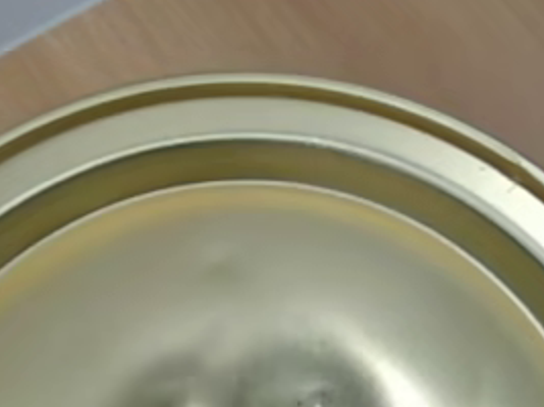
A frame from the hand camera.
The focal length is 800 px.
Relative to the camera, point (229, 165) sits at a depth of 15.9 centimetres.
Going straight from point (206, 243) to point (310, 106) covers 3.4 centimetres.
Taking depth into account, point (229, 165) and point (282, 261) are 2.2 centimetres apart.
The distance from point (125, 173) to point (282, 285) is 3.8 centimetres.
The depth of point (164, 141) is 15.7 centimetres.
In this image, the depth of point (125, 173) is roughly 15.8 centimetres.
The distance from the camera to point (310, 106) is 15.7 centimetres.
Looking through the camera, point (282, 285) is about 15.7 centimetres away.
